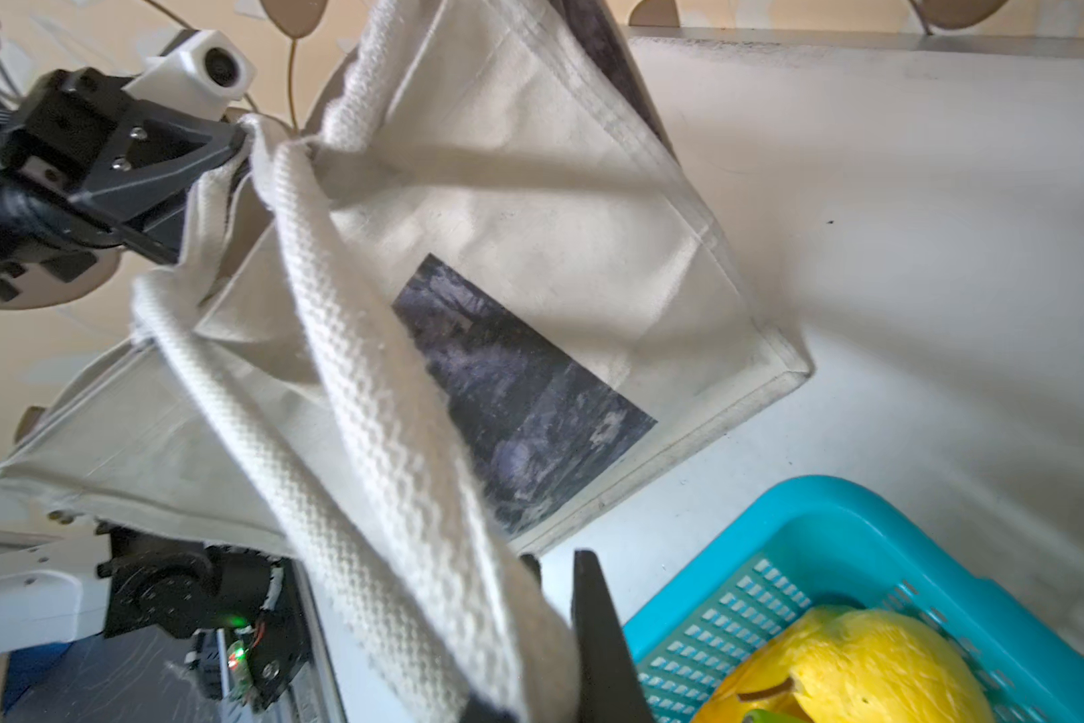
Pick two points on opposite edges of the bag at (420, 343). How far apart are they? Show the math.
Actual size ~ 30.5 cm
Opposite edges: (199, 182), (627, 495)
Size in the image = sqrt((627 - 199)**2 + (495 - 182)**2) = 530 px
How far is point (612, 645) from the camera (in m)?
0.07
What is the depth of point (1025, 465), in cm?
23.6
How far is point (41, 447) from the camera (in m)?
0.19
